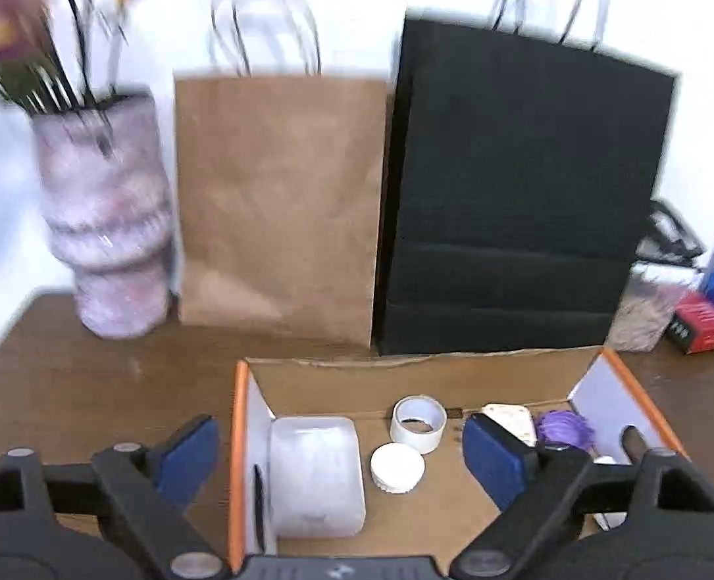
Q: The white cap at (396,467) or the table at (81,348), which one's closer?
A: It looks like the white cap is nearer.
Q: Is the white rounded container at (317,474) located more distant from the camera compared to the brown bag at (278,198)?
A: no
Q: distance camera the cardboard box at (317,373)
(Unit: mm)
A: About 383 mm.
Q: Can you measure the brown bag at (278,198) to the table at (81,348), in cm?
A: The distance is about 26.0 cm.
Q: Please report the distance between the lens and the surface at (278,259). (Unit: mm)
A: 473 mm, roughly.
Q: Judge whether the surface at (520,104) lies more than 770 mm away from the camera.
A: no
